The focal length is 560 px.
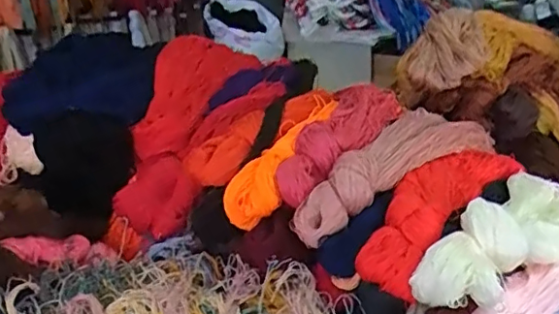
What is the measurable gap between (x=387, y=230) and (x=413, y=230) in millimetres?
29

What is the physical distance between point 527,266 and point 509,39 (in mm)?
515

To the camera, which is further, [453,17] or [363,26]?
[363,26]

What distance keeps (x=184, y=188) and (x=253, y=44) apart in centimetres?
188.3

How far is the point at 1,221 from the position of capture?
797mm

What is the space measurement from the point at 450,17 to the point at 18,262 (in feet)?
2.63

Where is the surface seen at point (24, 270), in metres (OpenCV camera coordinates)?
(-0.337, 0.151, 0.742)

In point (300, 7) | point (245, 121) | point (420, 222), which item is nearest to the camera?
point (420, 222)

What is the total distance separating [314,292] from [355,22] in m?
2.18

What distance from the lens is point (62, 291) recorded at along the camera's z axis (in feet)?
2.46

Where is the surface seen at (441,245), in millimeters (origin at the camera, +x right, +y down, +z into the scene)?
(169, 93, 587)

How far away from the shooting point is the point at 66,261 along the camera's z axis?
0.78m

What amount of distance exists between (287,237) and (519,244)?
25.8 centimetres

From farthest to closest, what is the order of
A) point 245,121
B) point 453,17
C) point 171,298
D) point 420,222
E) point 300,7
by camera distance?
point 300,7 > point 453,17 > point 245,121 > point 171,298 > point 420,222

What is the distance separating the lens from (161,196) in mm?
815

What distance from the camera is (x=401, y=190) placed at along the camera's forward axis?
67.0 centimetres

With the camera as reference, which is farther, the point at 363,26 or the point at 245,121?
the point at 363,26

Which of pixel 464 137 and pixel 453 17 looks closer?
pixel 464 137

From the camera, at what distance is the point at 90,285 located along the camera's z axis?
74.7 centimetres

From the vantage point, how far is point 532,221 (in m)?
0.63

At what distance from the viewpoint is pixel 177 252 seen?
765 mm

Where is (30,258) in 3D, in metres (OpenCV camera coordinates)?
(-0.347, 0.141, 0.780)

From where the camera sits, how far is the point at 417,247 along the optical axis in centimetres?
60.1
